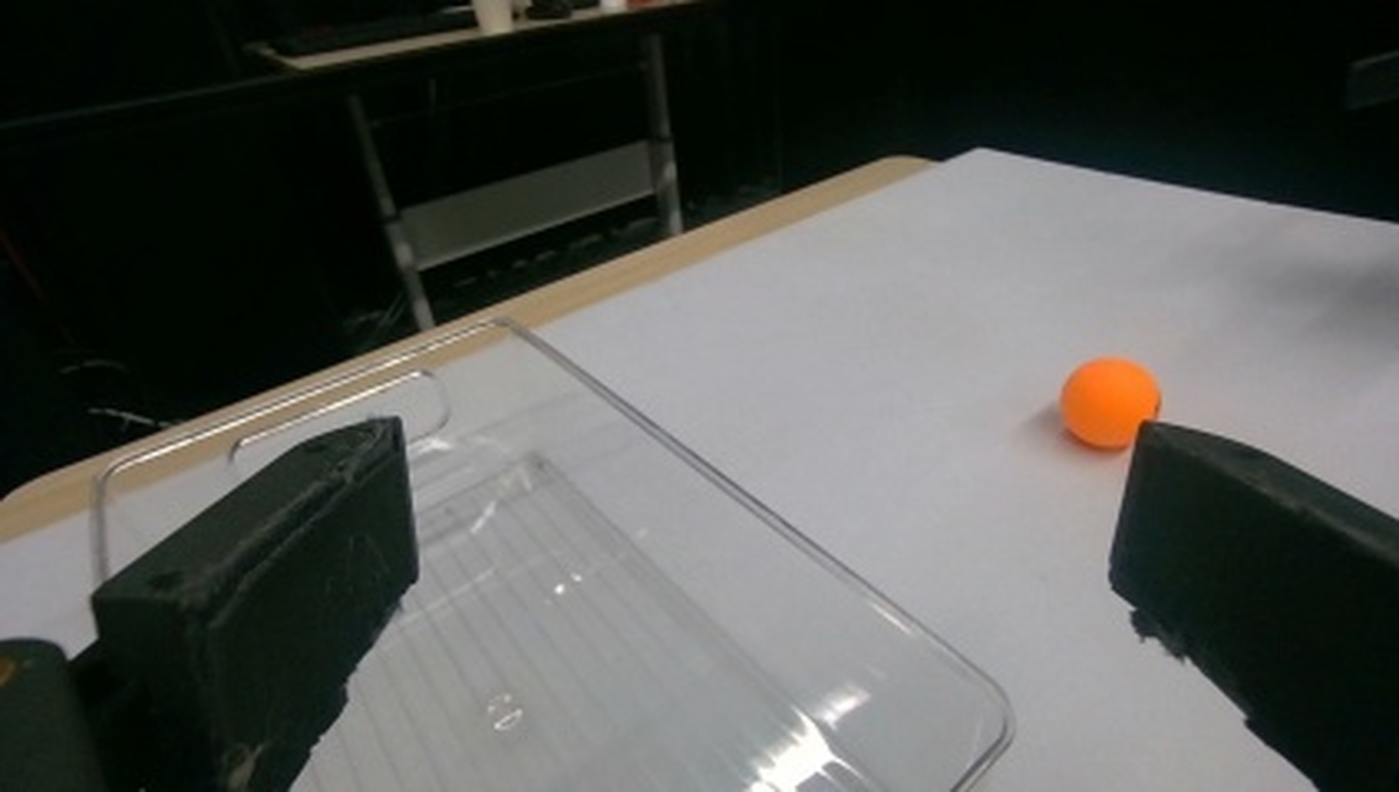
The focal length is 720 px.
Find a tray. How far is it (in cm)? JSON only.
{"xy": [661, 546], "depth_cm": 30.6}
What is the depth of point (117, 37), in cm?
105.4
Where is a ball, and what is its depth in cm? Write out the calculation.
Pixel: (1110, 400)
Opposite edges: (1072, 442), (1140, 365)
Size in the image = √((1140 − 1072)² + (442 − 365)²) = 103 px
Actual size ≈ 4.4 cm
Depth = focal length × actual size ÷ size in the image = 720 × 4.4 ÷ 103 = 30.8 cm
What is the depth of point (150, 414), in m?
1.281
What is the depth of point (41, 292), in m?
1.109
